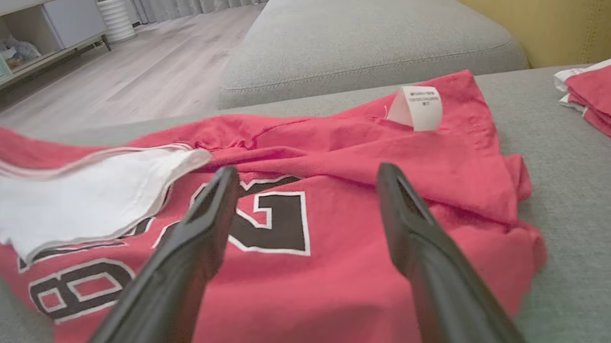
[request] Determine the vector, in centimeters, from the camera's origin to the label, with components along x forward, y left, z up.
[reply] 22.4, -7.4, 2.5
